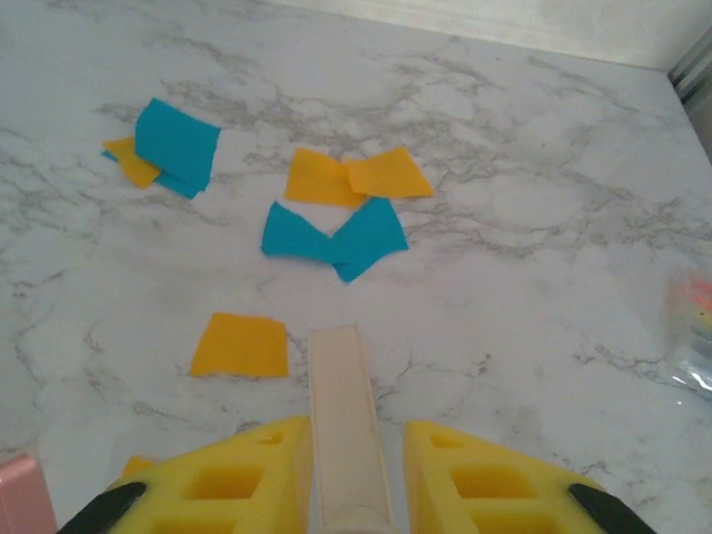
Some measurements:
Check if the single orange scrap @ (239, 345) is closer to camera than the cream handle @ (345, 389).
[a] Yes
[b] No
[b] No

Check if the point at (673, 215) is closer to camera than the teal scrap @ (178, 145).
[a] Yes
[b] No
[b] No

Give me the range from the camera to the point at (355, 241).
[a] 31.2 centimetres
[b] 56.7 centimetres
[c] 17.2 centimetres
[a] 31.2 centimetres

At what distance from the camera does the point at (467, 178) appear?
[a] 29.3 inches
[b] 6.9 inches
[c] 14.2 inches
[c] 14.2 inches

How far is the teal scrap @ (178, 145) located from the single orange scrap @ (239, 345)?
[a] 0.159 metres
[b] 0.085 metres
[a] 0.159 metres

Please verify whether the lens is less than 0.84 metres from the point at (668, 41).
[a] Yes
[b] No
[a] Yes

